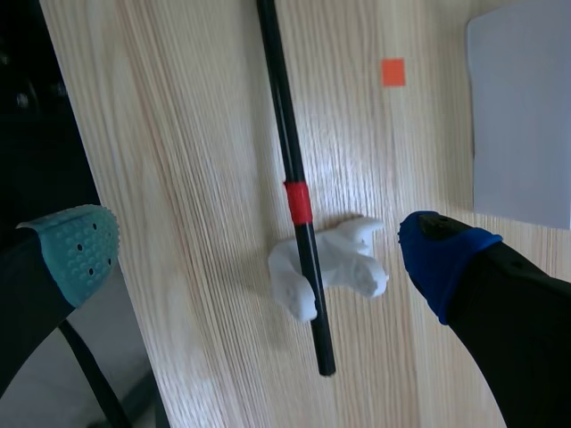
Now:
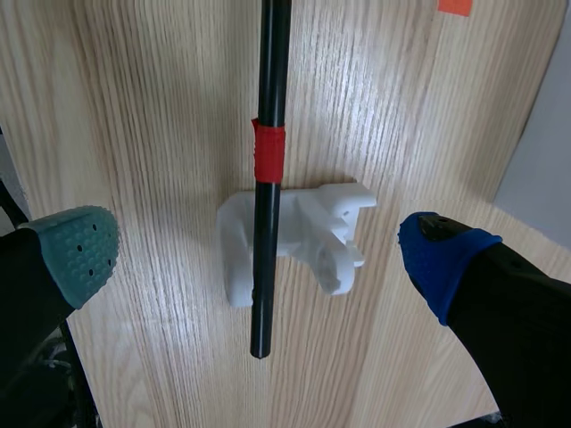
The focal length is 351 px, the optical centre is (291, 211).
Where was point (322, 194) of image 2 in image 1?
[341, 229]
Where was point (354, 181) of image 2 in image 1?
[362, 216]
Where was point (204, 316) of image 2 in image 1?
[270, 361]
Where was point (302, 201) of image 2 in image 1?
[328, 237]
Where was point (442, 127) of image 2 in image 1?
[414, 161]
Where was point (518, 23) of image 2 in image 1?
[440, 81]
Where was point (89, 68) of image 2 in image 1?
[165, 175]
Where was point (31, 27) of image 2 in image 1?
[128, 157]
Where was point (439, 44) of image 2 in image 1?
[392, 106]
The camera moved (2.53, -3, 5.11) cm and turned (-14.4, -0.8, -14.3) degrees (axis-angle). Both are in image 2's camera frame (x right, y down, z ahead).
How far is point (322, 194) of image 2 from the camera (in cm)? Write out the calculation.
In image 1: (341, 229)
Lens distortion: small
Corrected for the turn = (341, 229) rotated by (14.4, 0.8, 14.3) degrees = (352, 153)
Parallax in y = 153 - 194 = -41 px
Pixels from centre = 153 - 211 = -58 px
Depth = (focal length * move down - pixels from centre * move ahead) / parallax = (351 * (-3) - (-58) * 5.11) / (-41) = (-1053 - (-296.38)) / (-41) = -756.62 / (-41) = 18.5 cm
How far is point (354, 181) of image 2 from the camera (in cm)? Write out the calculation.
In image 1: (362, 216)
Lens distortion: small
Corrected for the turn = (362, 216) rotated by (14.4, 0.8, 14.3) degrees = (376, 146)
Parallax in y = 146 - 181 = -35 px
Pixels from centre = 146 - 211 = -65 px
Depth = (focal length * move down - pixels from centre * move ahead) / parallax = (351 * (-3) - (-65) * 5.11) / (-35) = (-1053 - (-332.15)) / (-35) = -720.85 / (-35) = 20.6 cm
